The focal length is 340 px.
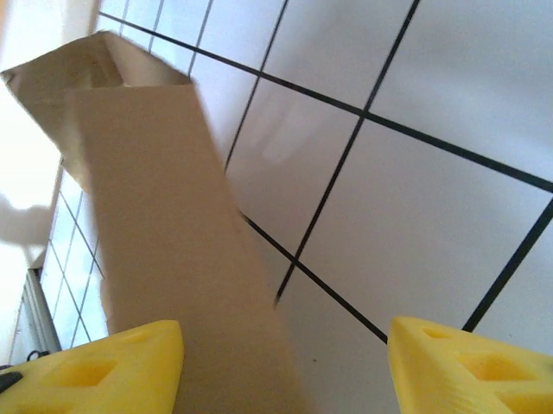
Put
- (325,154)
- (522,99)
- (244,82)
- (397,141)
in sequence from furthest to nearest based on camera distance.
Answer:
(244,82) > (325,154) > (397,141) > (522,99)

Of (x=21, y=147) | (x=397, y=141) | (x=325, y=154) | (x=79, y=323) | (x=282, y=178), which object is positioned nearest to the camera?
(x=397, y=141)

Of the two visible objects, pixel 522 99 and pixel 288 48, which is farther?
pixel 288 48

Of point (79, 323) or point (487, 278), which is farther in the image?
point (79, 323)

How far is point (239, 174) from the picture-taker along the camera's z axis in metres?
0.266

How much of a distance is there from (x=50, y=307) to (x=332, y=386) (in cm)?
60.0

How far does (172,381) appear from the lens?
3.42 inches

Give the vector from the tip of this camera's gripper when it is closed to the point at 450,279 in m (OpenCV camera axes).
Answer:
(0.079, -0.002, 0.065)

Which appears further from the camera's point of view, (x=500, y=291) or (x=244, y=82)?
(x=244, y=82)

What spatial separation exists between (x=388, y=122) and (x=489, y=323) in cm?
10.9

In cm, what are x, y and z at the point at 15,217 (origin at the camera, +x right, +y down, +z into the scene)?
(-51.3, 1.4, 66.3)

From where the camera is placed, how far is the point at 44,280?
0.640 metres

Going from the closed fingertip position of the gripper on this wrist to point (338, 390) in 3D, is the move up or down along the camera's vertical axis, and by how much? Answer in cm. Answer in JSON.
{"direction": "down", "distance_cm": 7.0}

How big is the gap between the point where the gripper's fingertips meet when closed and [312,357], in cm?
13.2

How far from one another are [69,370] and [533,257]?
6.40 inches

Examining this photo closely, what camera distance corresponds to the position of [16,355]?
0.765m

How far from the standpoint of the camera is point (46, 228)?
28.03 inches

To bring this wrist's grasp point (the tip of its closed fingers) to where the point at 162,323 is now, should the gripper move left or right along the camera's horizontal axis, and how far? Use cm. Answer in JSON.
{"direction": "left", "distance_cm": 3.1}

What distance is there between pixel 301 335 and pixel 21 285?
78.0 centimetres

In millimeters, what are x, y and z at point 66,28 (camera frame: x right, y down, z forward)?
(-355, -307, 571)

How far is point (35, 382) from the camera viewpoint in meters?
0.061

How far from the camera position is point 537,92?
0.139m

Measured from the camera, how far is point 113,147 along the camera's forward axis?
131 mm

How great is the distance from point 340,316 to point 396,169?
0.089 metres

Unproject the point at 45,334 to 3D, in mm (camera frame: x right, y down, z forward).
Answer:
(-413, 222, 605)

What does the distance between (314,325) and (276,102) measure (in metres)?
0.153

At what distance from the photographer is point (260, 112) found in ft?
0.828
